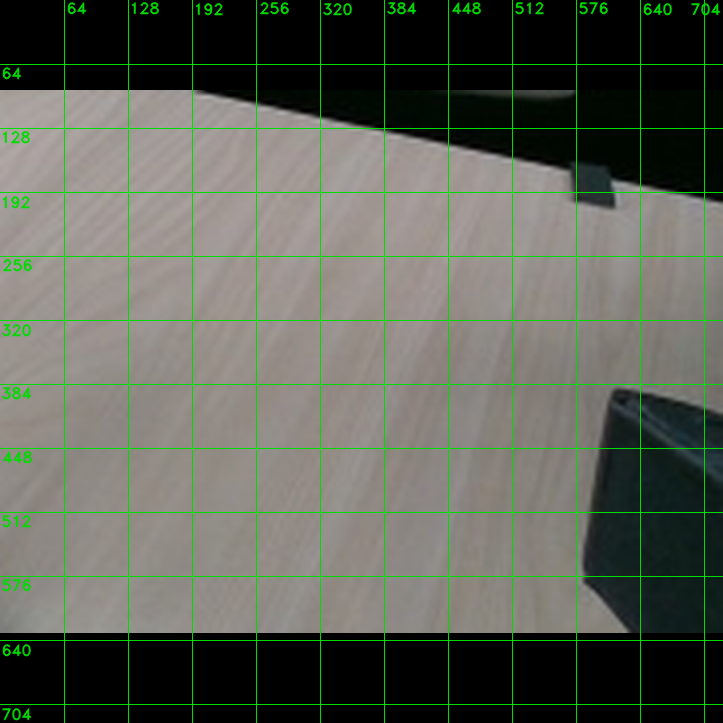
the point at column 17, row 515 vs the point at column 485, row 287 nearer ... The point at column 17, row 515
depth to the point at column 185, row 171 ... 0.438 meters
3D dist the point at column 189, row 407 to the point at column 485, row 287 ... 0.157 meters
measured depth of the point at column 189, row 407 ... 0.291 meters
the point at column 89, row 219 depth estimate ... 0.381 meters
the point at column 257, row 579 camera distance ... 0.238 meters
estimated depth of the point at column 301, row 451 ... 0.284 meters
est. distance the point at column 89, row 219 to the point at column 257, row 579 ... 0.212 meters
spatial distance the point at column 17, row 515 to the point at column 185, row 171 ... 0.246 meters
